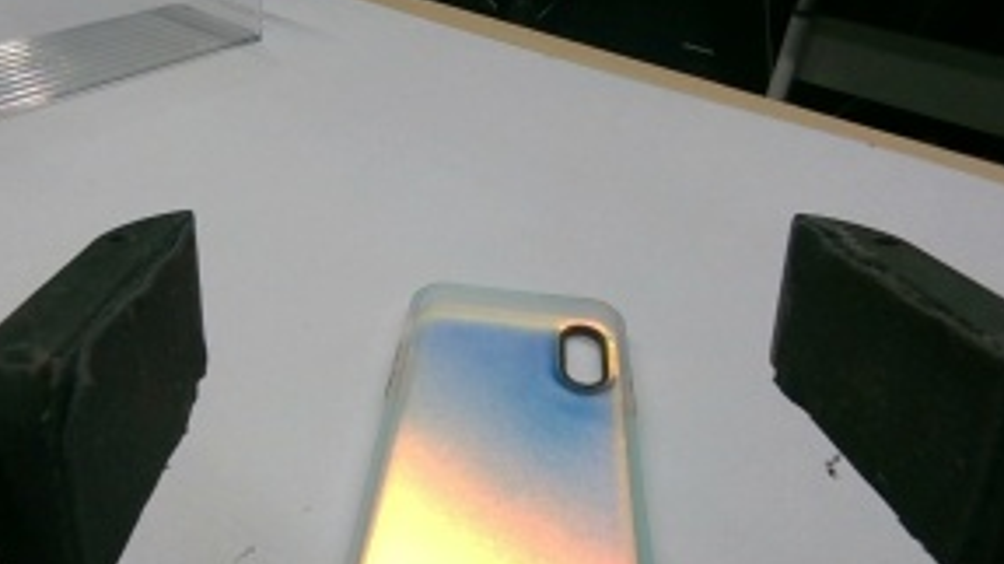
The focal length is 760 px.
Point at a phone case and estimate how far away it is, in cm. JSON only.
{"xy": [502, 541], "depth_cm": 19.6}
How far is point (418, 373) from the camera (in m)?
0.247
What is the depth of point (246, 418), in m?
0.225
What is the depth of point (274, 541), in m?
0.192
